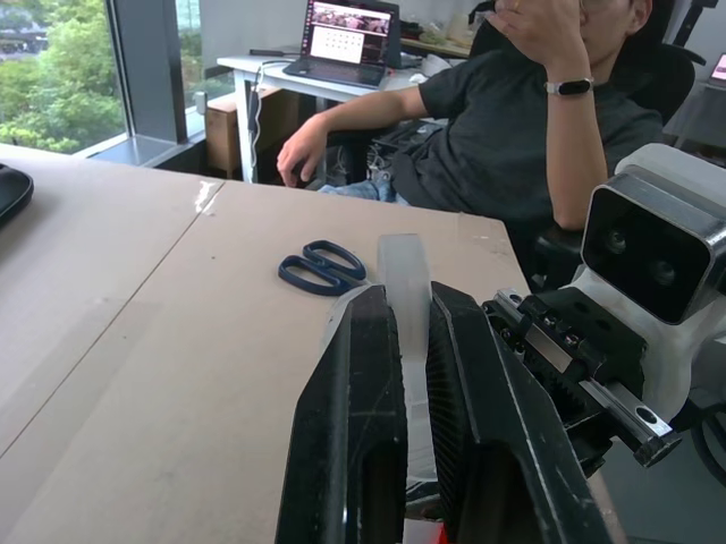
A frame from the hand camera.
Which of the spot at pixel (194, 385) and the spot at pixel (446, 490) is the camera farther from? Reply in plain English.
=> For the spot at pixel (194, 385) versus the spot at pixel (446, 490), the deeper object is the spot at pixel (194, 385).
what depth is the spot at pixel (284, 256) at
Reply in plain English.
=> Looking through the camera, the spot at pixel (284, 256) is about 47.6 centimeters away.
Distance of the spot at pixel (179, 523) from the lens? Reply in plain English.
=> The photo places the spot at pixel (179, 523) at a depth of 24.4 centimeters.
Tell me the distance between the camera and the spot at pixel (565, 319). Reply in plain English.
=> From the lens, the spot at pixel (565, 319) is about 16.3 centimeters away.
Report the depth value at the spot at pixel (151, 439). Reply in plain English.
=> The photo places the spot at pixel (151, 439) at a depth of 28.4 centimeters.
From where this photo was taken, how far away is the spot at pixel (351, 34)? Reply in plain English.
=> By my estimate, the spot at pixel (351, 34) is 142.3 centimeters from the camera.
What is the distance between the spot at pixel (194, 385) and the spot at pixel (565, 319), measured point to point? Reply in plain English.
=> The segment joining the spot at pixel (194, 385) and the spot at pixel (565, 319) has a length of 25.7 centimeters.
